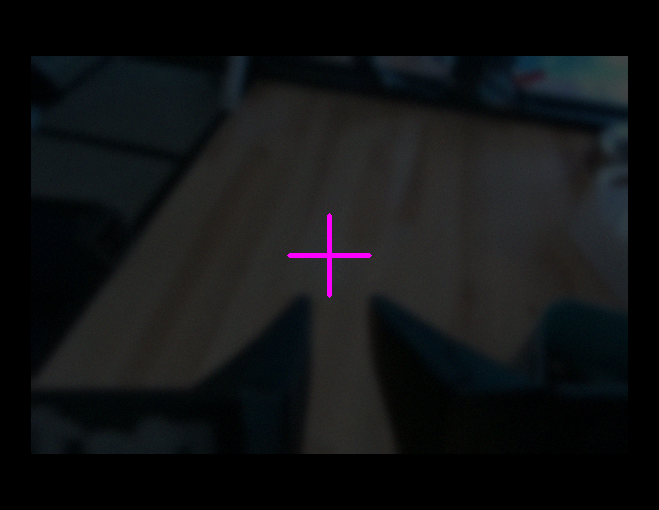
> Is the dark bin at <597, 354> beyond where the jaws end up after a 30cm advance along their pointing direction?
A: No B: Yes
A
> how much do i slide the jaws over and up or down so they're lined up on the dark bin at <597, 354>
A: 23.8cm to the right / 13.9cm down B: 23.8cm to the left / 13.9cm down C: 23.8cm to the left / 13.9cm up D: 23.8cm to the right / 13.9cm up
A
